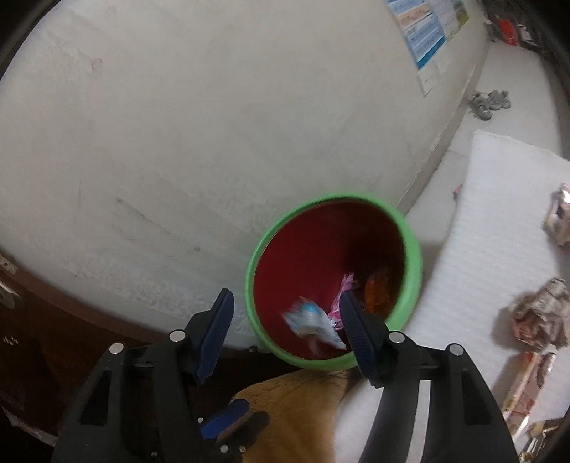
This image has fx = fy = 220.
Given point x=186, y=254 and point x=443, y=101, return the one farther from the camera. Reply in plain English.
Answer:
Point x=443, y=101.
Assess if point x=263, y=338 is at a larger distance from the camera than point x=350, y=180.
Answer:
no
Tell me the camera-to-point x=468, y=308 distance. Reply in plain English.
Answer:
Approximately 16.0 cm.
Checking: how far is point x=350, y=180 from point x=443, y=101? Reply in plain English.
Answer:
Roughly 61.0 cm in a straight line.
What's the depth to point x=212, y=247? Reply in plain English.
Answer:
41.2 cm or so.
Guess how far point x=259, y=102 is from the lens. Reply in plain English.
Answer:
Depth: 31.7 cm.
